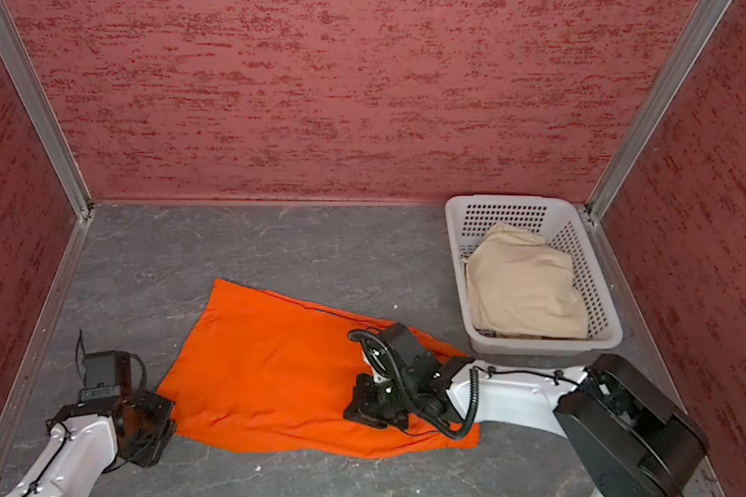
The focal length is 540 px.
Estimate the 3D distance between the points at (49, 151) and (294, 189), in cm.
52.7
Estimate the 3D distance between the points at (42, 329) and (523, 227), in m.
1.015
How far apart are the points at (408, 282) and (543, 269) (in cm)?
26.0
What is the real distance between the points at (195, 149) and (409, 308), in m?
0.562
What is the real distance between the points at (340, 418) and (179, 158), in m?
0.653
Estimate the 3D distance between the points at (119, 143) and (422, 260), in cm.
69.3
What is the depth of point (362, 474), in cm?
85.7
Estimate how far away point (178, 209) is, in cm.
123.4
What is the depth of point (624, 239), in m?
1.188
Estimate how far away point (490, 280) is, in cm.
103.4
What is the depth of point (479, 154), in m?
1.166
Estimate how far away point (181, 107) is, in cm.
107.3
